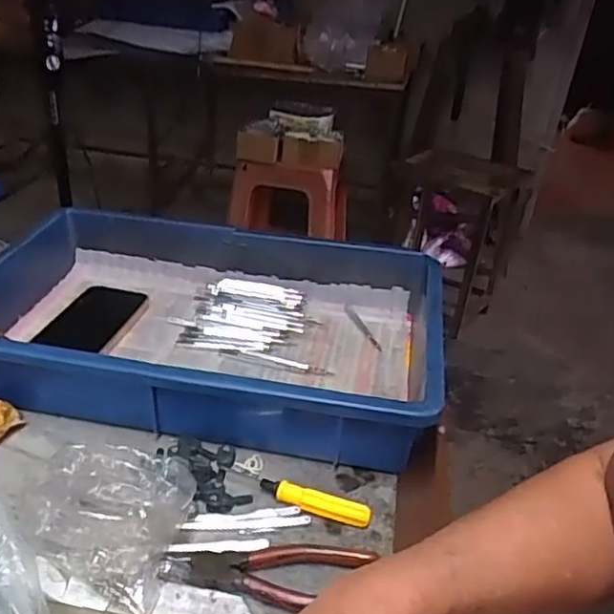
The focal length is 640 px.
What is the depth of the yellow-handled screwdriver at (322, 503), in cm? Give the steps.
Edge pixels: (259, 485), (371, 519)
Actual size across the view: about 8.7 cm
Size in pixels = sqrt((371 - 259)^2 + (519 - 485)^2) = 117 px
Depth = focal length * actual size / size in pixels = 640 * 8.7 / 117 = 47.6 cm
